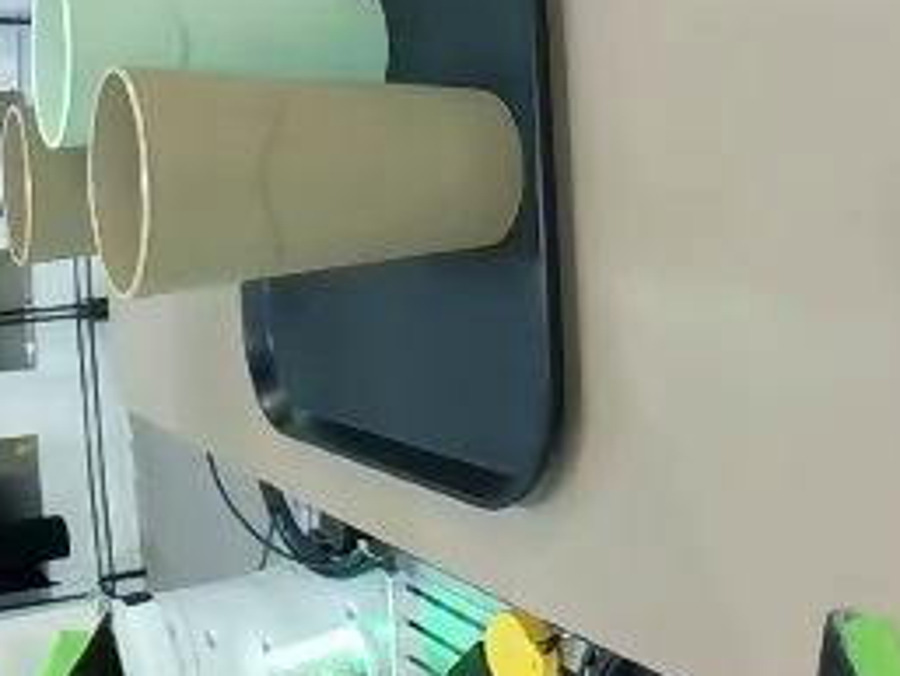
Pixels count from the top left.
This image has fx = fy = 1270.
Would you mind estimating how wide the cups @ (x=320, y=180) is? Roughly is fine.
Best guess: 7cm.
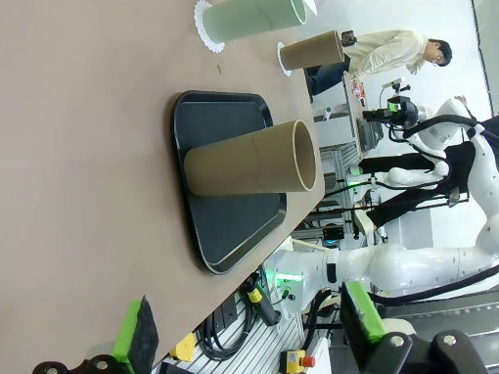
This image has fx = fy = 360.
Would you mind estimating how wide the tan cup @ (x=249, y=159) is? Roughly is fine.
Best guess: 8cm.
